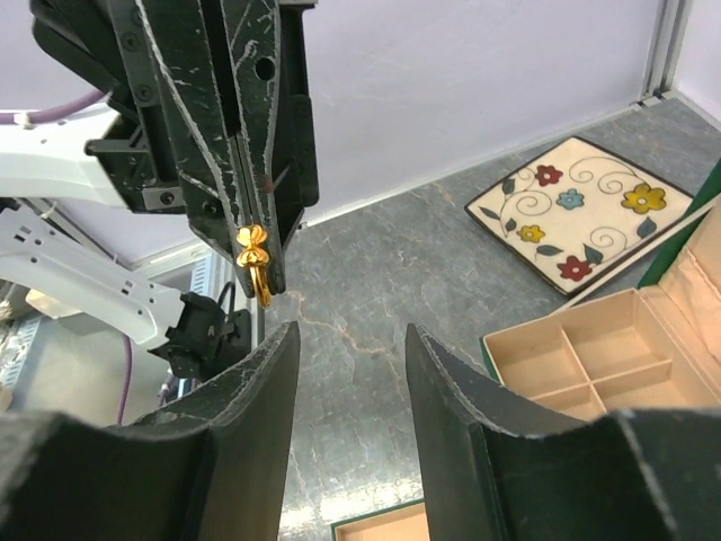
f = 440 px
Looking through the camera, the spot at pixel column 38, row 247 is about 41.1 cm away.
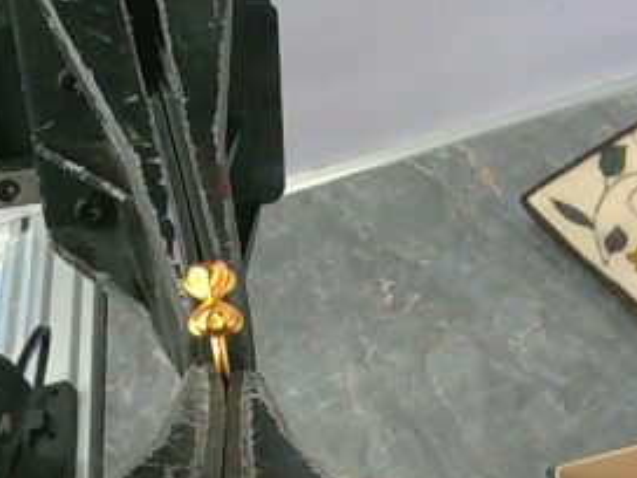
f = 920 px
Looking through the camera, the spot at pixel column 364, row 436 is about 60.5 cm away.
